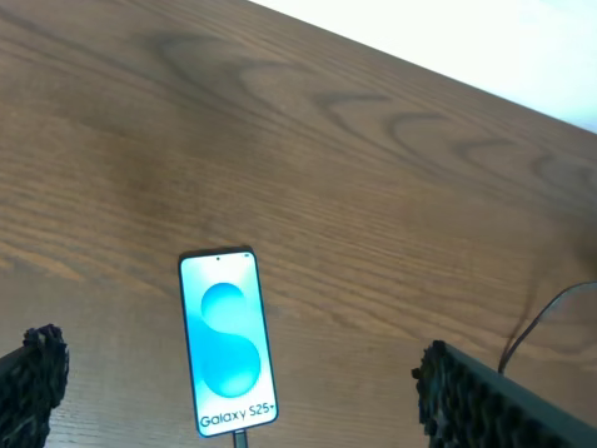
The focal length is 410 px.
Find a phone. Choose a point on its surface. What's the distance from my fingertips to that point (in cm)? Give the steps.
Where the fingertips would meet: at (238, 367), depth ≈ 9.5 cm
Phone: at (234, 397), depth ≈ 35.9 cm
Forward = object depth − fingertip depth = 35.9 − 9.5 = 26.4 cm
Right of the fingertips ≈ -0.6 cm
Down from the fingertips ≈ 12.0 cm
Distance = √(forward² + right² + down²) = √(26.4² + (-0.6)² + 12.0²) = 29.0 cm
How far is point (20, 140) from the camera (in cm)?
36.3
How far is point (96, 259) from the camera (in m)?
0.36
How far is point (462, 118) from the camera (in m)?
0.54
